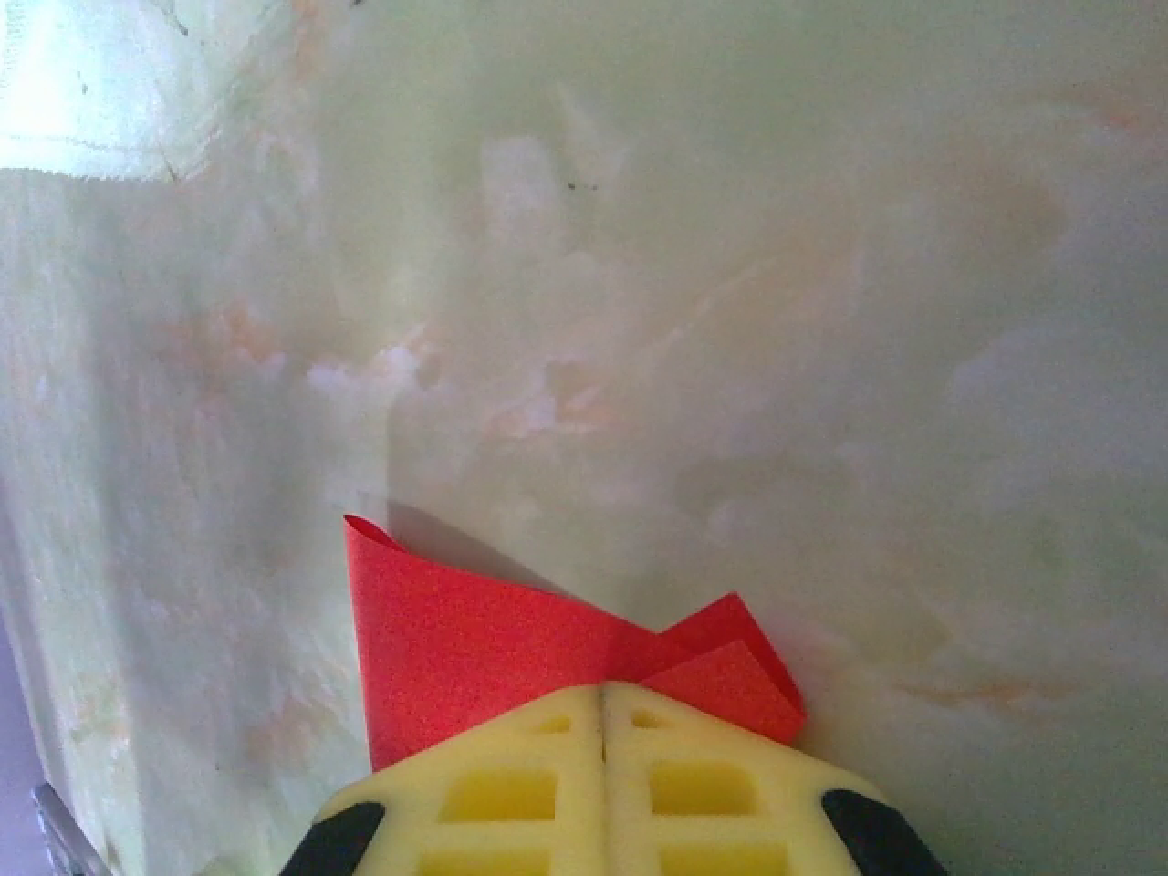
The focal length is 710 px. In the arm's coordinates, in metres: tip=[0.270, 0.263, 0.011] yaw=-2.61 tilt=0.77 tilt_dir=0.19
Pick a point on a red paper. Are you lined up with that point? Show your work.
Red paper: at (460, 646)
Where the gripper would land if lowered straight down: (616, 708)
Offset right in the picture: about -0.028 m
Offset up in the picture: about 0.001 m
Picture right, in the arm's axes = (cos(yaw), sin(yaw)) = (cos(-2.61), sin(-2.61)) = (-0.862, -0.507)
Picture up, in the arm's axes = (-sin(yaw), cos(yaw)) = (0.507, -0.862)
Move = offset right * picture right + offset up * picture up = -0.028 * (-0.862, -0.507) + 0.001 * (0.507, -0.862) = (0.025, 0.013) m
New position = tip + move = (0.270, 0.263) + (0.025, 0.013) = (0.295, 0.276) m
Distance to move = sqrt(0.025^2 + 0.013^2) = 0.028 m
Lined up (within 0.02 m)? 0.028 >= 0.02, so no
